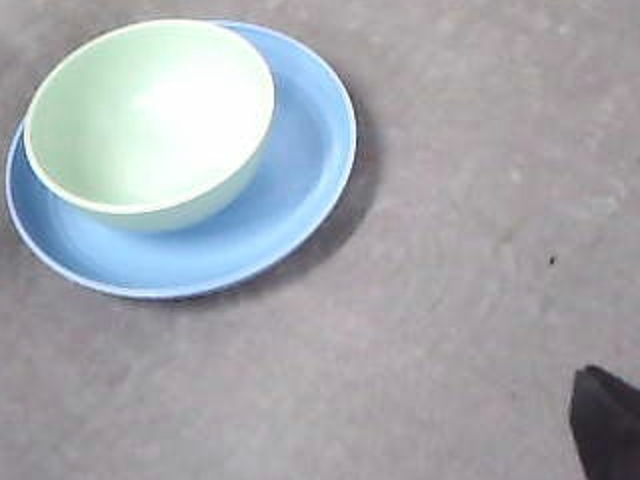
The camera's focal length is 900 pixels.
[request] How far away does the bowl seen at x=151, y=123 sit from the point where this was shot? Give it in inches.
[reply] 20.7 in
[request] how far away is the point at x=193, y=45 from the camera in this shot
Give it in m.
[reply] 0.514 m
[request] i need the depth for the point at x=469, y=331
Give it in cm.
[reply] 45.2 cm
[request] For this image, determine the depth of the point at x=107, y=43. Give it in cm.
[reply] 51.1 cm
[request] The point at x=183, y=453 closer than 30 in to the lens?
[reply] Yes
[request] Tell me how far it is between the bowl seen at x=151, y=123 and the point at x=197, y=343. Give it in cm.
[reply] 14.5 cm
